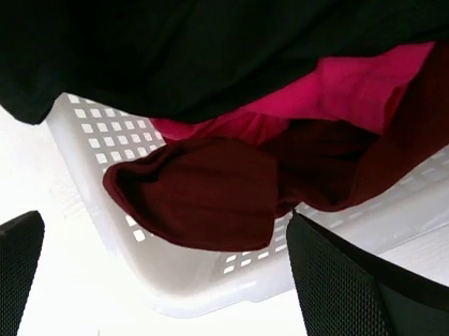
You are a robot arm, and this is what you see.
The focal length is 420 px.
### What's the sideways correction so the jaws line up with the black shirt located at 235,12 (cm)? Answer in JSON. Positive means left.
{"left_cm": -3.9}

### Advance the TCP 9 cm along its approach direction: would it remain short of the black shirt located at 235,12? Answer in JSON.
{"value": true}

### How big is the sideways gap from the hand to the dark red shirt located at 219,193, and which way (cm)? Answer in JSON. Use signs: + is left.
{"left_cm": -2.6}

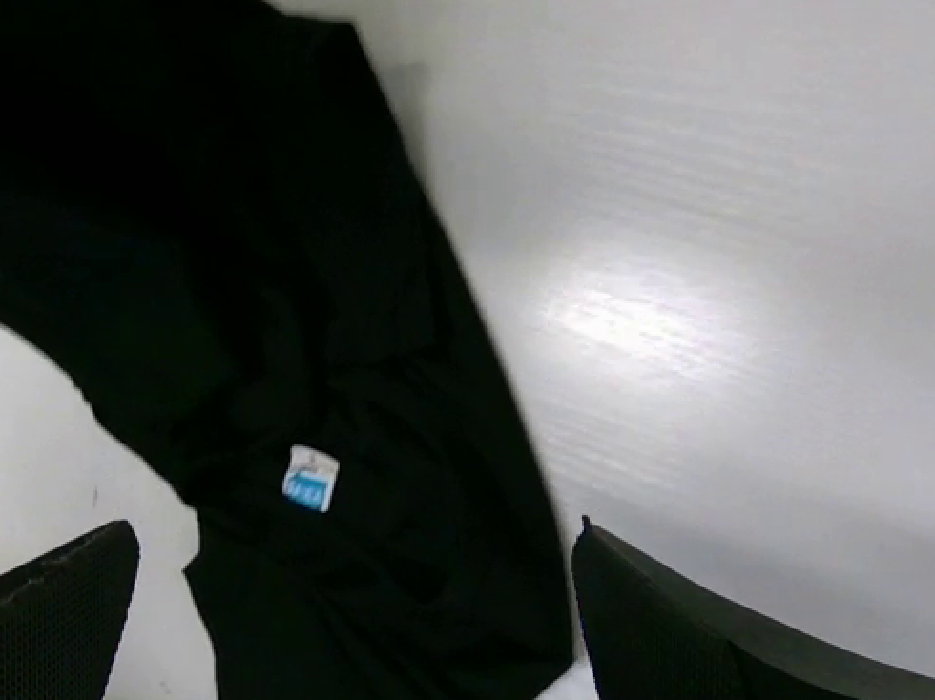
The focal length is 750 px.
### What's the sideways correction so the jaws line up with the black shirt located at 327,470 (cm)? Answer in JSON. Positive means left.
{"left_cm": 2.0}

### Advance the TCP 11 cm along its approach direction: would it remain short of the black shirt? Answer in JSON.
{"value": true}

